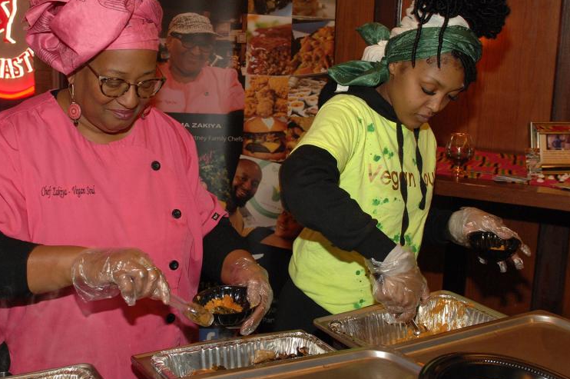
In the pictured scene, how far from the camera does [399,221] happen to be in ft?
6.01

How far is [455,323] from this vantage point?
1.87m

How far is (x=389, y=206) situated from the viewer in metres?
1.79

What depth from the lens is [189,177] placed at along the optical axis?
1.76 m

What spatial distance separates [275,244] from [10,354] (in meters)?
1.88

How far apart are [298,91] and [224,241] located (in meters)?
1.65

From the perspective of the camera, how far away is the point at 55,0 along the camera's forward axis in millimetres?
1435

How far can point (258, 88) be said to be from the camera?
3163 millimetres

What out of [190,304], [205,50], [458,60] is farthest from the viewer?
[205,50]

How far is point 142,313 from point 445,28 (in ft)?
3.51

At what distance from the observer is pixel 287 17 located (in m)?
3.21

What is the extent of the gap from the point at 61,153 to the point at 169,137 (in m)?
0.31

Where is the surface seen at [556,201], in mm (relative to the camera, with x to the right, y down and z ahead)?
(1125, 50, 2761)

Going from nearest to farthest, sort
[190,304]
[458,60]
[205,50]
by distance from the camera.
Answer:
[190,304] → [458,60] → [205,50]

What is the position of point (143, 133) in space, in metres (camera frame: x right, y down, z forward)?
(-0.37, -0.15, 1.69)

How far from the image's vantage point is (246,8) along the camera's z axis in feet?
9.97

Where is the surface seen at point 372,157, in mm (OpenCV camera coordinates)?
(236, -85, 1765)

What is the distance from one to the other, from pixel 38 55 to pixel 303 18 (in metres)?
1.91

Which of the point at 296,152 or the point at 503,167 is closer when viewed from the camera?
the point at 296,152

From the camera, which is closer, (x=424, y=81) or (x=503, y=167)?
(x=424, y=81)

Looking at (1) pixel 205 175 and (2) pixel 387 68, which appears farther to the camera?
(1) pixel 205 175

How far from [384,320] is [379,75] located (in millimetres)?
663

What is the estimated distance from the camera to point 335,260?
1.82 meters
